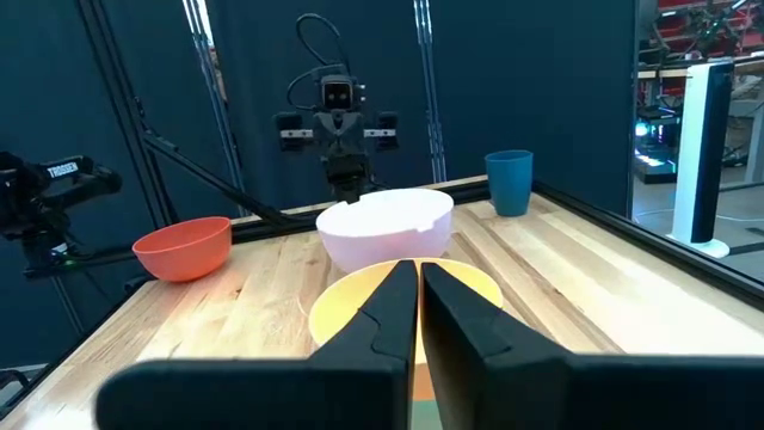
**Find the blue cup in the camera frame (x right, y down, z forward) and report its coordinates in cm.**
20.5, -8.6, 63.0

